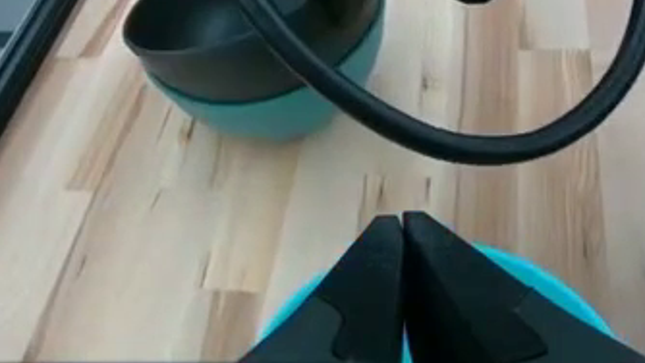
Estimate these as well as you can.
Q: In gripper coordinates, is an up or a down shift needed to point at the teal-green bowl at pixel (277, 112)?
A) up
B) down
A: B) down
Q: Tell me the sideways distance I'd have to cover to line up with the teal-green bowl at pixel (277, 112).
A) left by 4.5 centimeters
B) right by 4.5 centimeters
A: A) left by 4.5 centimeters
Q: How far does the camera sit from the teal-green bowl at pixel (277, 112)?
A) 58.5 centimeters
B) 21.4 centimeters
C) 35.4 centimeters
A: C) 35.4 centimeters
